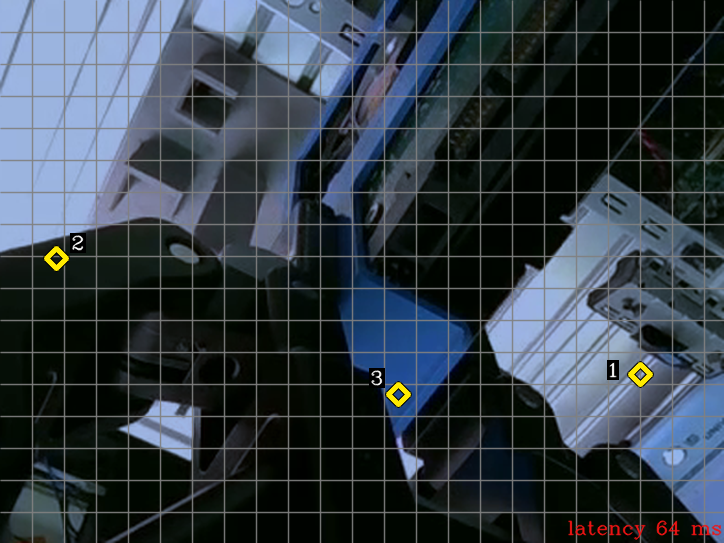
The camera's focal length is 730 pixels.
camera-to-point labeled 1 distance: 22 inches
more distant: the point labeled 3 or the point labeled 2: The point labeled 3
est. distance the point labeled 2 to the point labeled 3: 3 inches
